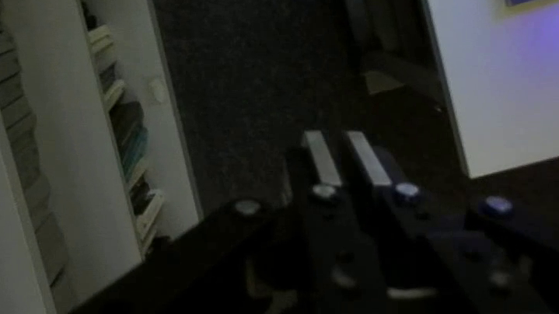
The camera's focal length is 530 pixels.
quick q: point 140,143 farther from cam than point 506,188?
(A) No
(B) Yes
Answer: (A)
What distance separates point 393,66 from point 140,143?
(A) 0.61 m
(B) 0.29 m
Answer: (A)
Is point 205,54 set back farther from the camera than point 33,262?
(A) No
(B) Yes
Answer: (B)
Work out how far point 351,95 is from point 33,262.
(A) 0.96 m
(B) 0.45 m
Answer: (A)
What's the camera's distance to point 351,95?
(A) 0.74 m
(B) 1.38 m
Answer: (B)
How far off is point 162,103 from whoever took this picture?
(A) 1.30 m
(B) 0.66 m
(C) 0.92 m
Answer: (A)
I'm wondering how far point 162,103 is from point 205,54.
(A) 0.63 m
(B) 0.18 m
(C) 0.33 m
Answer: (B)
